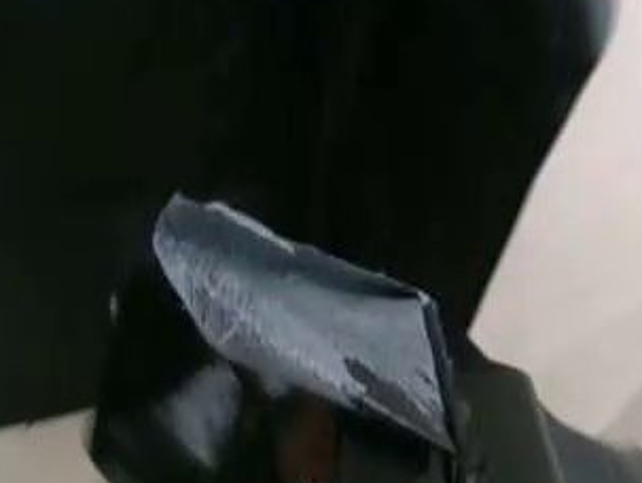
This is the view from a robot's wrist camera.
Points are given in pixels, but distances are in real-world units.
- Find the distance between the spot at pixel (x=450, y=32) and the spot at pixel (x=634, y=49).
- 20.9 centimetres
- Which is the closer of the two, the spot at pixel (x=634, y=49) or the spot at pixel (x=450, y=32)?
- The spot at pixel (x=450, y=32) is in front.
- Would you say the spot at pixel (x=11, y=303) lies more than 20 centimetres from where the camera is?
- yes
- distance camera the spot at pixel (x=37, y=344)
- 34.9 centimetres.
